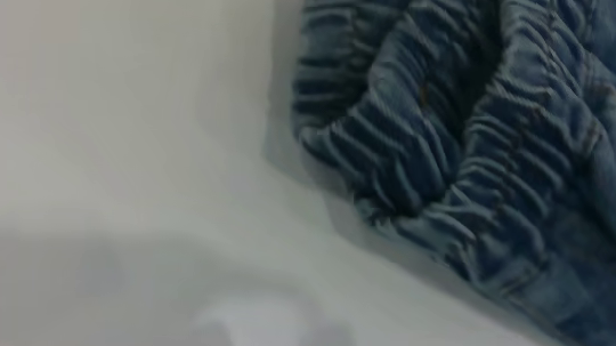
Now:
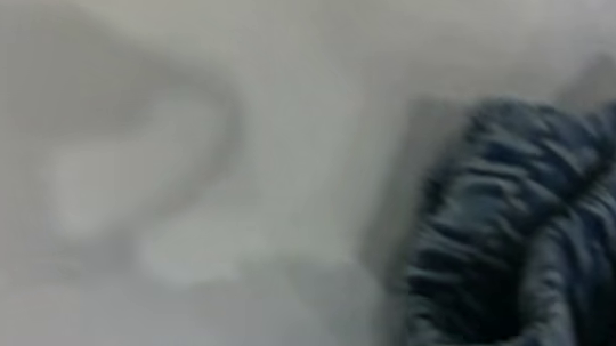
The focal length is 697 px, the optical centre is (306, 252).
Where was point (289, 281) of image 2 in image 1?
[213, 155]
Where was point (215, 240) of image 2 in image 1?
[146, 140]
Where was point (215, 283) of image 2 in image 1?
[156, 169]
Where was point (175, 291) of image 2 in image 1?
[128, 181]
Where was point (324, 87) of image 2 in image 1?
[194, 11]
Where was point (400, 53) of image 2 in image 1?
out of view
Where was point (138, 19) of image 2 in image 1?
[45, 10]
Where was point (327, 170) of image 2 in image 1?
[217, 69]
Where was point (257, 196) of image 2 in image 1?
[168, 102]
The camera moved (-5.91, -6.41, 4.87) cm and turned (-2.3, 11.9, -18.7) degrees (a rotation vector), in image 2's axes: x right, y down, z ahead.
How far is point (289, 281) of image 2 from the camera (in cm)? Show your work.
Same point in image 1: (213, 155)
Lens distortion: small
Corrected for the turn = (213, 155) rotated by (2.3, -11.9, 18.7) degrees = (104, 71)
Disparity in y = 71 - 281 = -210 px
Pixels from centre = 71 - 252 = -181 px
Depth = (focal length * move down - pixels from centre * move ahead) / disparity = (697 * (-6.41) - (-181) * 4.87) / (-210) = (-4467.77 - (-881.47)) / (-210) = -3586.3 / (-210) = 17.1 cm
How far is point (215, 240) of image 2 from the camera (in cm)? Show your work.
Same point in image 1: (146, 140)
Lens distortion: small
Corrected for the turn = (146, 140) rotated by (2.3, -11.9, 18.7) degrees = (38, 29)
Disparity in y = 29 - 240 = -211 px
Pixels from centre = 29 - 252 = -223 px
Depth = (focal length * move down - pixels from centre * move ahead) / disparity = (697 * (-6.41) - (-223) * 4.87) / (-211) = (-4467.77 - (-1086.01)) / (-211) = -3381.76 / (-211) = 16.0 cm
